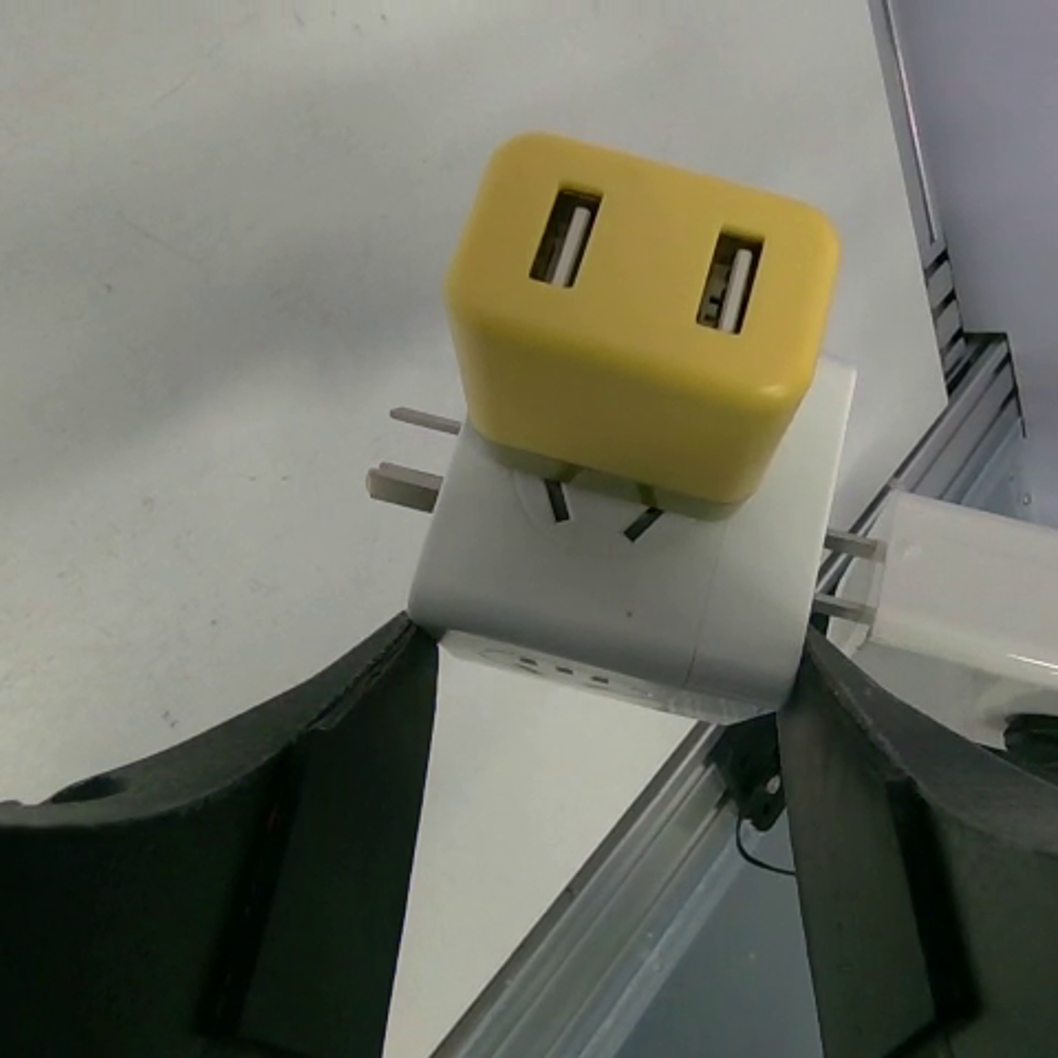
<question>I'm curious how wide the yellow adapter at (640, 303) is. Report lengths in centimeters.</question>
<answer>4.0 cm</answer>
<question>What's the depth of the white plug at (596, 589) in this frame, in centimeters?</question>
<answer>12.6 cm</answer>
